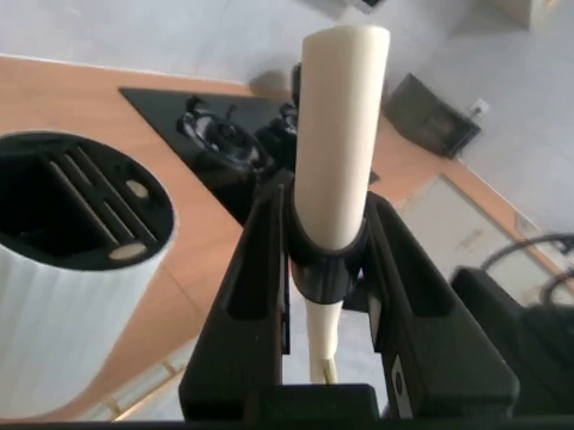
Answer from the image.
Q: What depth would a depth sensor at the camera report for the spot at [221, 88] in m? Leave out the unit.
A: 1.04
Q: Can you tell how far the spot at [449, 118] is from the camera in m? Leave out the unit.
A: 1.67
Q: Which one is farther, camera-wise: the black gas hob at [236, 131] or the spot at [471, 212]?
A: spot at [471, 212]
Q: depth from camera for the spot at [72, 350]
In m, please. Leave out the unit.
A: 0.27
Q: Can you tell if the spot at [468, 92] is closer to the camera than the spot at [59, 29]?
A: no
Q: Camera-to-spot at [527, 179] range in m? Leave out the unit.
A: 1.73
